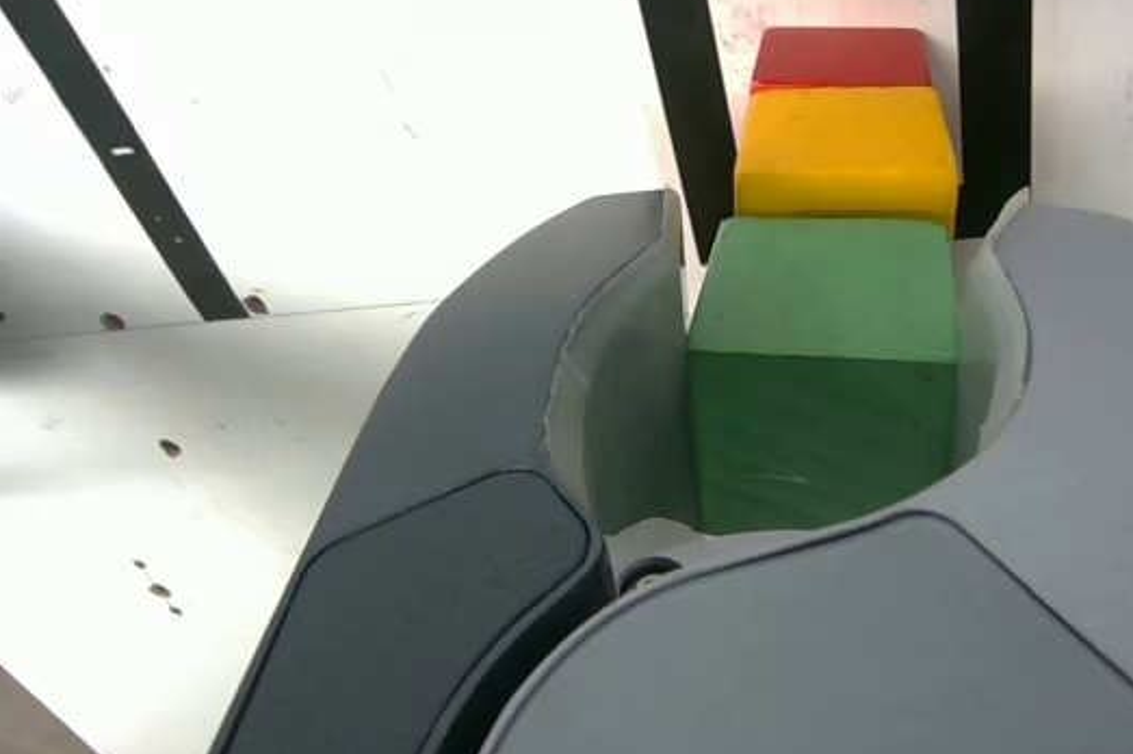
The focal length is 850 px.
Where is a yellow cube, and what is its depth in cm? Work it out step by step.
Position in the image: (826, 152)
Opposite edges: (742, 144), (956, 162)
Apparent span = √((956 - 742)² + (162 - 144)²) = 215 px
Real span ≈ 4.0 cm
Depth = focal length × real span / apparent span = 850 × 4.0 / 215 = 15.8 cm
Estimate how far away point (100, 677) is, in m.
0.487
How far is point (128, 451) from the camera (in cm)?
36.2
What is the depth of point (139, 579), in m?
0.420
